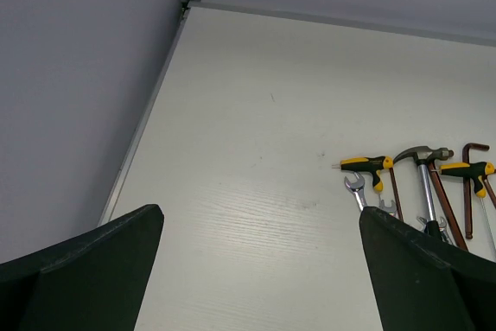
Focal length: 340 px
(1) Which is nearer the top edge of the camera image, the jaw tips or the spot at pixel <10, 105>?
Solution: The spot at pixel <10, 105>.
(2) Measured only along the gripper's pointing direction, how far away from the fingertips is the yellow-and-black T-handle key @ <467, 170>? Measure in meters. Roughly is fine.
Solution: 0.23 m.
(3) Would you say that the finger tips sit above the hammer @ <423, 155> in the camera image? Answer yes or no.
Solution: No.
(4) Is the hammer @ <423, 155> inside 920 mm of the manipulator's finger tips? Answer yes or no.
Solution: Yes.
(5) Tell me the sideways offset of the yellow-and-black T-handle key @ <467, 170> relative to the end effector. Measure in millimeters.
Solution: Right: 288 mm.
